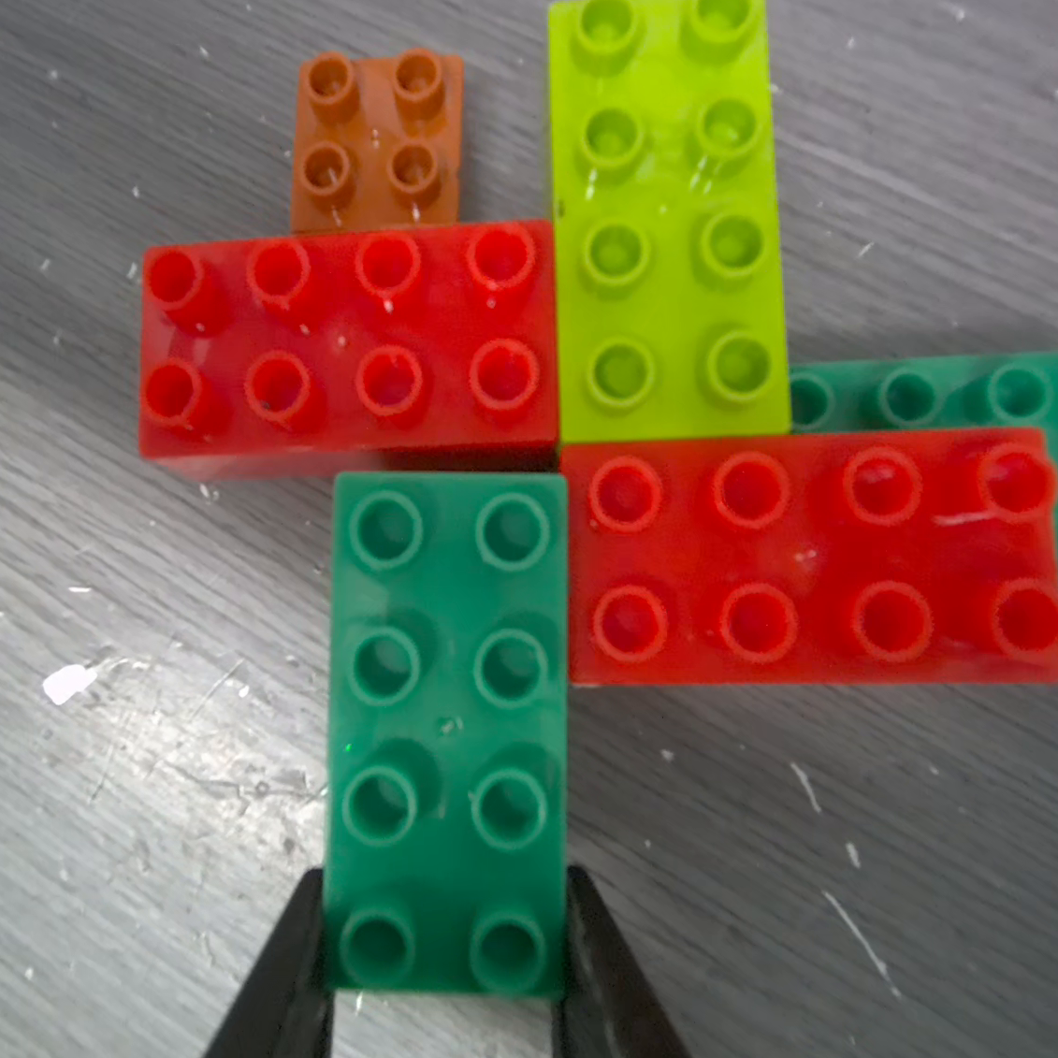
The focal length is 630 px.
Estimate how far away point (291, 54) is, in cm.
14.0
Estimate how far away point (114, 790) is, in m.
0.131
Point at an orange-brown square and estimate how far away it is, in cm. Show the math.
Pixel: (378, 139)
Edges: (294, 141), (461, 141)
Size in pixels = 461 - 294 = 167 px
True size: about 3.1 cm
Depth = focal length * true size / size in pixels = 630 * 3.1 / 167 = 11.7 cm
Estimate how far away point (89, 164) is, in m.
0.144
